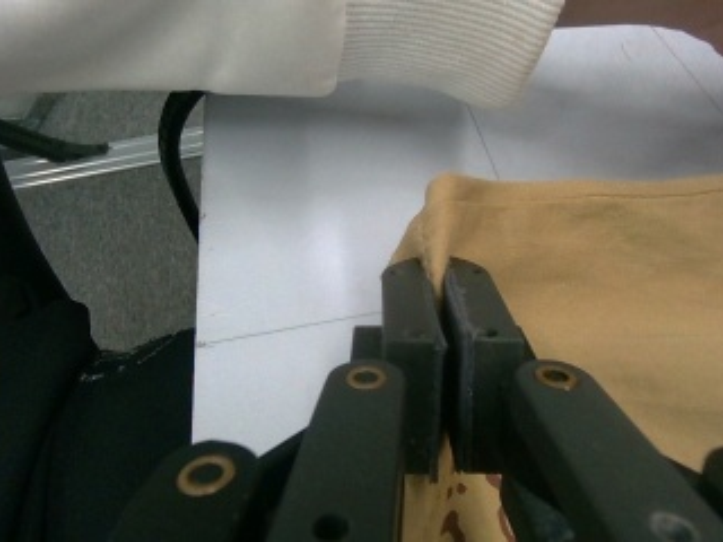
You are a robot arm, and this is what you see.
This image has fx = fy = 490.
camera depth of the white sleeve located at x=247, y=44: 14.7 cm
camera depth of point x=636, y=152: 17.6 cm
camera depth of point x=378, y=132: 19.3 cm
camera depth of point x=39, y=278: 30.8 cm
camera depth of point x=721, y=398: 10.9 cm
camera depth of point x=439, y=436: 8.0 cm
